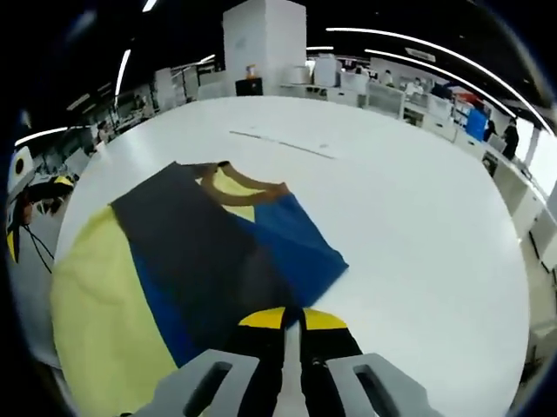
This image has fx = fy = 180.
Along the camera's viewing axis, the point at (291, 284) is 13.4 centimetres out.
Depth-wise, of the point at (335, 83) and the point at (386, 162), the nearer is the point at (386, 162).
When the point at (295, 378) and the point at (293, 64) are compared by distance to the camera, the closer is the point at (295, 378).
Relative to the camera, the point at (382, 189) sits at a depth of 22.8 centimetres.
The distance between the camera and the point at (240, 84) comes out to 202.5 centimetres.
